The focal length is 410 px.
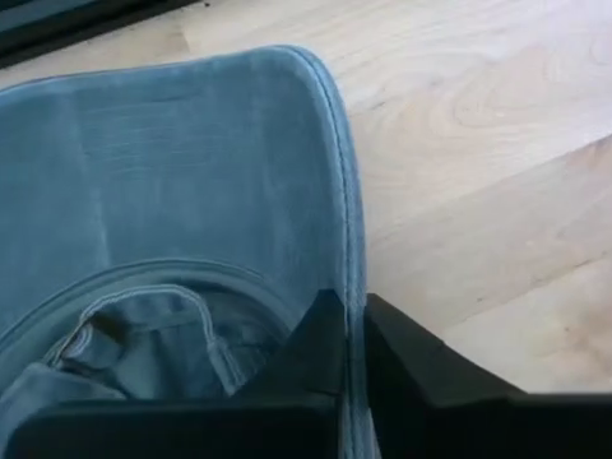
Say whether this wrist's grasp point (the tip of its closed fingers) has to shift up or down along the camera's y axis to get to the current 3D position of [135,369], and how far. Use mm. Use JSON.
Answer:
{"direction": "down", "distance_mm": 29}

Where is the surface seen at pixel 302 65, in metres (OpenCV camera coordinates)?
(-0.001, -0.053, 0.134)

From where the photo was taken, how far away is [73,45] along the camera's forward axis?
151mm

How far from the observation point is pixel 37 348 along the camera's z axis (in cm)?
14.4

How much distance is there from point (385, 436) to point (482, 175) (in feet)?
0.389

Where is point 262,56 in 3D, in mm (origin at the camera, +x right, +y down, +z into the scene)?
(-15, -59, 141)

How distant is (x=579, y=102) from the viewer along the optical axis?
6.63 inches

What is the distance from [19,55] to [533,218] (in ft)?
0.669

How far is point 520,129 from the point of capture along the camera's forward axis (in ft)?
0.545

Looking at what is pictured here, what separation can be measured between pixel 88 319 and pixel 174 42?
10.6 cm

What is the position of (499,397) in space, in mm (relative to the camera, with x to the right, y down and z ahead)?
(18, 16, 39)

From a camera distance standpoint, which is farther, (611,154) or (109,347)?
(611,154)

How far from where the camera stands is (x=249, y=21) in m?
0.158

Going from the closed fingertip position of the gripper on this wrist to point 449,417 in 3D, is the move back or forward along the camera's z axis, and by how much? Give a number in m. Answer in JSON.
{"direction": "back", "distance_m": 0.060}

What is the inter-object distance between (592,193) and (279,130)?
13.0cm

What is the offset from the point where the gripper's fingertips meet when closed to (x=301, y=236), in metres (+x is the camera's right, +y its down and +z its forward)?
(-0.012, -0.018, 0.029)

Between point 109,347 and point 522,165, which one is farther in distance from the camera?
point 522,165

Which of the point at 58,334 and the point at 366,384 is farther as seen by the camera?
the point at 58,334

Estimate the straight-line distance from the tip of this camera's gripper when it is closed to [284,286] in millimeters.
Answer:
36

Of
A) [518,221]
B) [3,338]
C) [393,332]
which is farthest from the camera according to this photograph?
[518,221]

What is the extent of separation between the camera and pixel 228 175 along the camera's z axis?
150 millimetres

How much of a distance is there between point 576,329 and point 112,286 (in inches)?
7.14

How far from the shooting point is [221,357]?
14.3cm

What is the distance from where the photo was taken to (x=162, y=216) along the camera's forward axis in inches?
5.97

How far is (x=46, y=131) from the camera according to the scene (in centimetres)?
14.6

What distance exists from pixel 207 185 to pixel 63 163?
5.2cm

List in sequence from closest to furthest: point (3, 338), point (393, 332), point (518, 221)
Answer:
point (393, 332), point (3, 338), point (518, 221)
